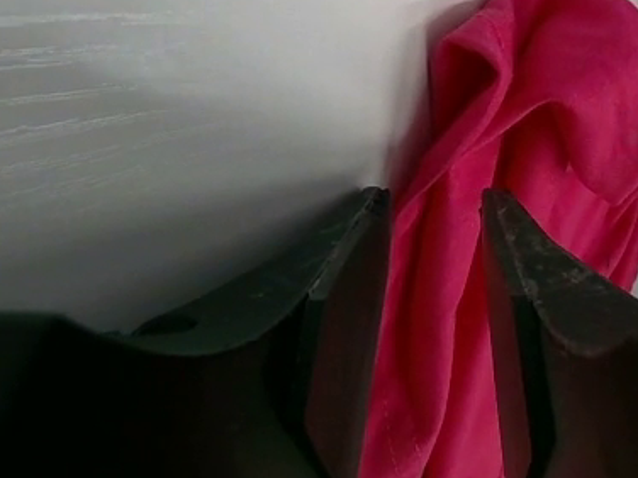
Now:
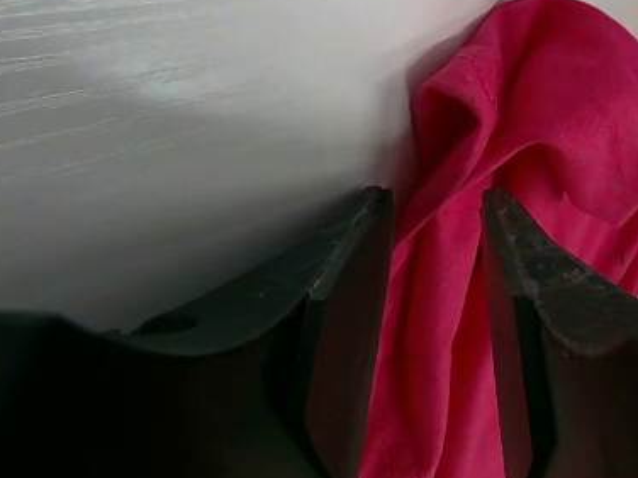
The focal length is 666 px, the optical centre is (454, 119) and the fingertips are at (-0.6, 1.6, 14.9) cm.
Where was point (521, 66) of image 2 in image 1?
[533, 33]
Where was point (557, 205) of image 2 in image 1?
[560, 180]
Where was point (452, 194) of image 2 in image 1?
[465, 150]
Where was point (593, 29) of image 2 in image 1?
[602, 2]
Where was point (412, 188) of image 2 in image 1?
[424, 146]
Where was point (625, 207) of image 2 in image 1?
[626, 182]
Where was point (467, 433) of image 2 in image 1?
[467, 402]
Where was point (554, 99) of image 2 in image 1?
[566, 63]
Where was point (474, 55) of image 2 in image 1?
[491, 15]
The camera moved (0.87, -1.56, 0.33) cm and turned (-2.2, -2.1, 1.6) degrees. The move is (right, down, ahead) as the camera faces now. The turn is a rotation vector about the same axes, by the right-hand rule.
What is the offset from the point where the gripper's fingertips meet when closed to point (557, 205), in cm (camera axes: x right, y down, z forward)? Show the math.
In image 1: (560, 180)
Lens distortion: small
Corrected for the turn = (560, 180) rotated by (2.2, 2.1, -1.6) degrees = (586, 151)
Disparity in y = 151 - 205 = -54 px
Pixels from centre = 151 - 119 = 32 px
Depth = (focal length * move down - pixels from centre * move ahead) / disparity = (666 * (-1.56) - 32 * 0.33) / (-54) = (-1038.96 - 10.56) / (-54) = -1049.52 / (-54) = 19.4 cm
Right of the camera = (x - centre x) * depth / focal length = (557 - 454) * 19.4 / 666 = 3.0 cm
Down from the camera = (y - centre y) * depth / focal length = (205 - 119) * 19.4 / 666 = 2.5 cm
Offset = (right, down, depth) - fingertips = (3.0, 2.5, 19.4) - (-0.6, 1.6, 14.9) = (3.6, 0.9, 4.5) cm
Between the fingers? no
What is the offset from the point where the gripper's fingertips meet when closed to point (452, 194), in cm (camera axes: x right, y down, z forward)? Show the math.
In image 1: (465, 150)
Lens distortion: small
Corrected for the turn = (465, 150) rotated by (2.2, 2.1, -1.6) degrees = (490, 124)
Disparity in y = 124 - 194 = -70 px
Pixels from centre = 124 - 119 = 5 px
Depth = (focal length * move down - pixels from centre * move ahead) / disparity = (666 * (-1.56) - 5 * 0.33) / (-70) = (-1038.96 - 1.65) / (-70) = -1040.61 / (-70) = 14.9 cm
Right of the camera = (x - centre x) * depth / focal length = (452 - 454) * 14.9 / 666 = 0.0 cm
Down from the camera = (y - centre y) * depth / focal length = (194 - 119) * 14.9 / 666 = 1.7 cm
Offset = (right, down, depth) - fingertips = (0.0, 1.7, 14.9) - (-0.6, 1.6, 14.9) = (0.6, 0.1, 0.0) cm
Between the fingers? yes
